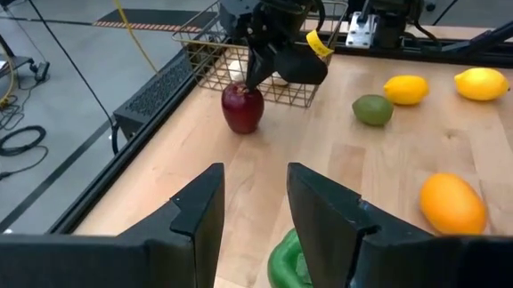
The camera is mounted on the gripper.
With a gradient filter shading the upper part of the frame, which of the green pepper seen at (286, 261) or the apple receives heavier shading? The apple.
If the two objects were slid sideways until they lined up along the camera's line of sight, which would block the other from view, the apple or the green pepper seen at (286, 261)? The green pepper.
